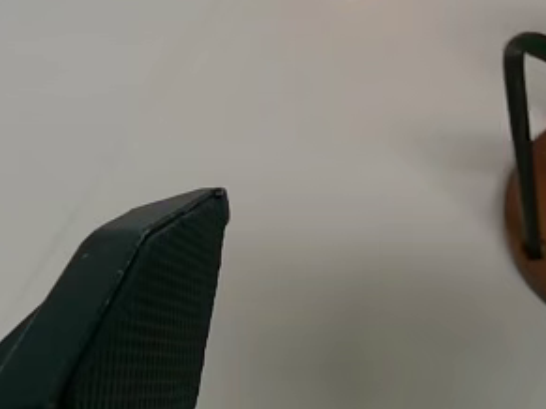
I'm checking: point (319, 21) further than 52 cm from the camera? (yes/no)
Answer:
No.
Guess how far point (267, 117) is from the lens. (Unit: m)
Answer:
About 0.352 m.
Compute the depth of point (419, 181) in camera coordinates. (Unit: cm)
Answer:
About 30.2 cm.
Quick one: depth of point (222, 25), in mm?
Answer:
About 401 mm.
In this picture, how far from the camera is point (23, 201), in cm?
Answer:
About 36.7 cm.
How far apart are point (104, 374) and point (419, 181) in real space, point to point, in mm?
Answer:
About 245 mm.
